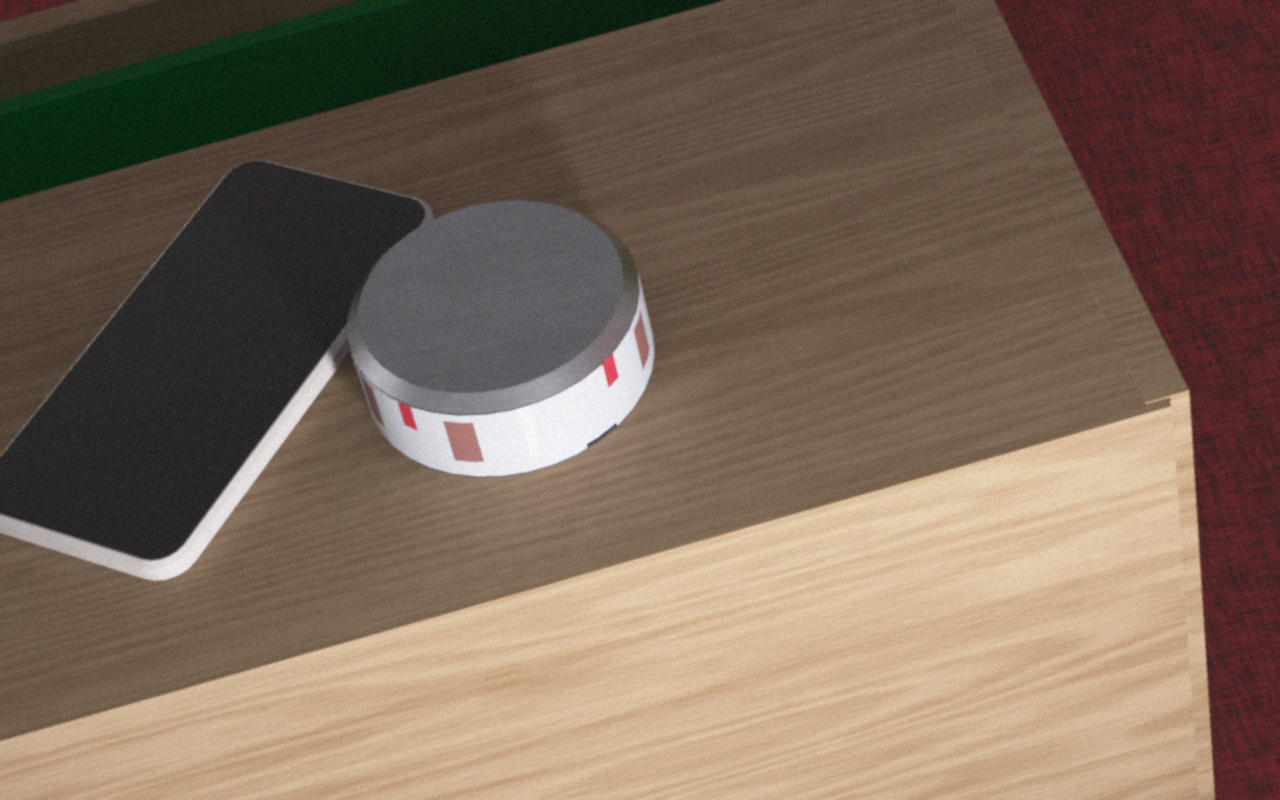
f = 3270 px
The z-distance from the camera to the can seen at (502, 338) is 92 centimetres.
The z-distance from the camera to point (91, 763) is 91 centimetres.
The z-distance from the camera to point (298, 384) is 96 centimetres.
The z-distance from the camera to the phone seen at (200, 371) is 97 centimetres.
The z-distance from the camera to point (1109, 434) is 91 centimetres.
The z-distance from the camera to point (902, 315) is 95 centimetres.
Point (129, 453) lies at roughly 95 centimetres from the camera.
